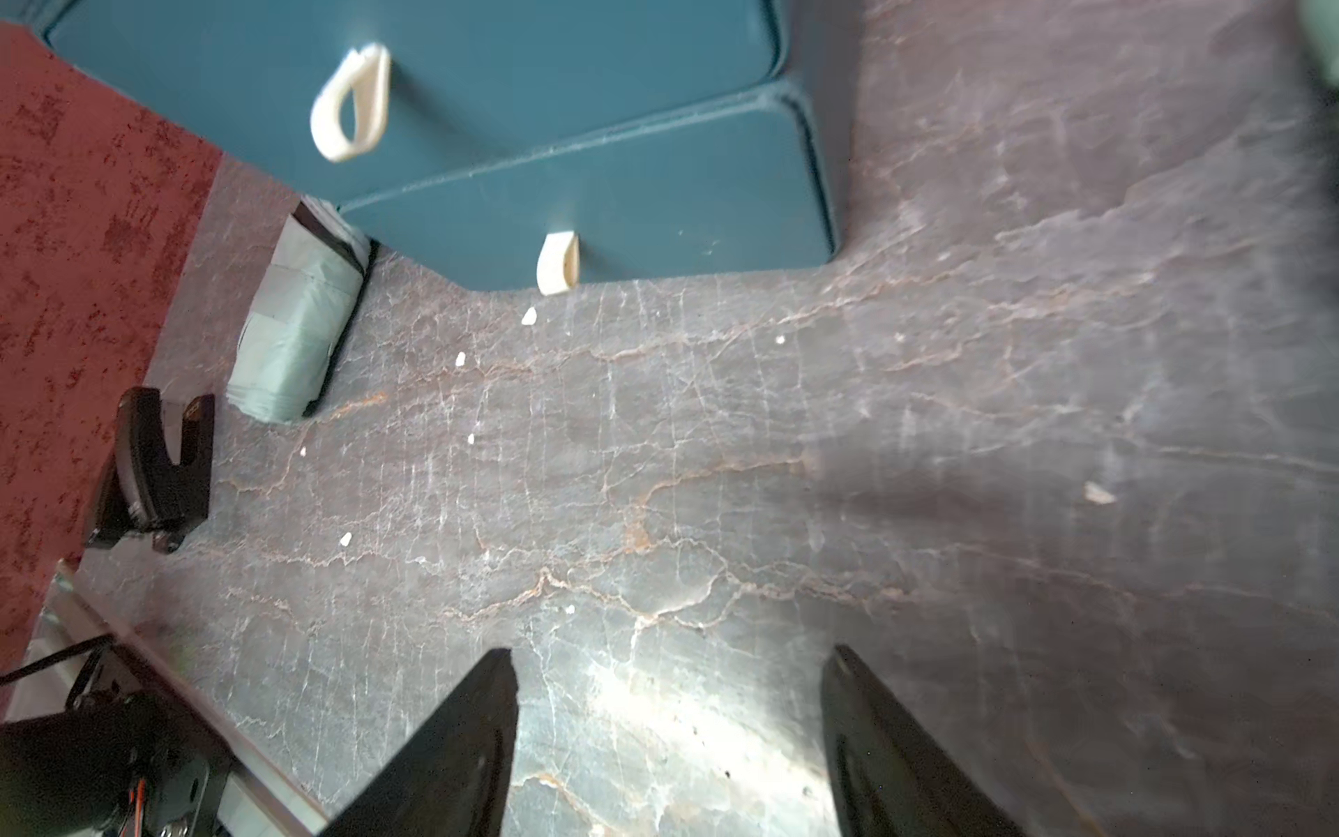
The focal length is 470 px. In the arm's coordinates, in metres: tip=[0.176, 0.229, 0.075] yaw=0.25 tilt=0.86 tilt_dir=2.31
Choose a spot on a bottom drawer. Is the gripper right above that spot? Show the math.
Bottom drawer: at (690, 193)
Where the gripper would land: (763, 632)
Error right in the image ~ 0.001 m
Error up in the image ~ 0.116 m
Image right, in the arm's axes = (cos(yaw), sin(yaw)) = (cos(0.25), sin(0.25)) = (0.969, 0.247)
Image up, in the arm's axes = (-sin(yaw), cos(yaw)) = (-0.247, 0.969)
Move = error right * image right + error up * image up = 0.001 * (0.969, 0.247) + 0.116 * (-0.247, 0.969) = (-0.028, 0.113) m
New position = tip + move = (0.176, 0.229) + (-0.028, 0.113) = (0.148, 0.342) m
Length of the move = sqrt((-0.028)**2 + 0.113**2) = 0.116 m
Lined up (within 0.02 m)? 0.116 >= 0.02, so no
